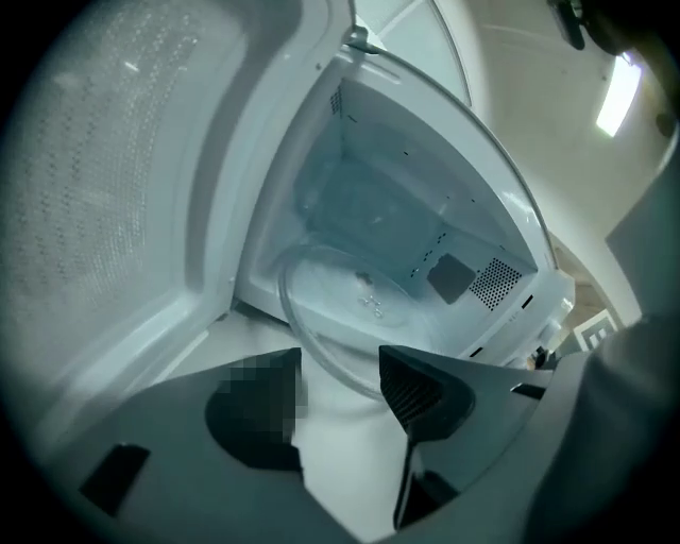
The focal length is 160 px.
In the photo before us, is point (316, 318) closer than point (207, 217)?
No

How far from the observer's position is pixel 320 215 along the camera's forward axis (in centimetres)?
34.7

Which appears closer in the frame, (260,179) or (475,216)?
(260,179)

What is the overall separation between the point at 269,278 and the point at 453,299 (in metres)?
0.273

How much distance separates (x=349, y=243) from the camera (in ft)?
1.206

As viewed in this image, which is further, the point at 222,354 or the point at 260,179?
the point at 222,354

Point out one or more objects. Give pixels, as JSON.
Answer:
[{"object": "glass plate", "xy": [356, 303]}, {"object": "door", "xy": [128, 159]}, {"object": "vent grille", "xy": [494, 282]}]

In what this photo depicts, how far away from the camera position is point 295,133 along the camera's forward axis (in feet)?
0.272

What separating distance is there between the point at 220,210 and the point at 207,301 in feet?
0.224

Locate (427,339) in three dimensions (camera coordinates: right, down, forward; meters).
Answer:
(0.135, 0.109, 0.222)

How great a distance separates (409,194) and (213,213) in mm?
351

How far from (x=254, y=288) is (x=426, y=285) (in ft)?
1.021

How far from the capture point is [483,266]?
20.3cm

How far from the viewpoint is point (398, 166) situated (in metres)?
0.244

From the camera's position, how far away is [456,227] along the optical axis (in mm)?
298

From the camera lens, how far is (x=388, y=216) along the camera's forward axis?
1.128ft

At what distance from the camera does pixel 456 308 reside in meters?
0.220

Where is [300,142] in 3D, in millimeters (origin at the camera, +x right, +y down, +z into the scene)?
(-28, -85, 89)
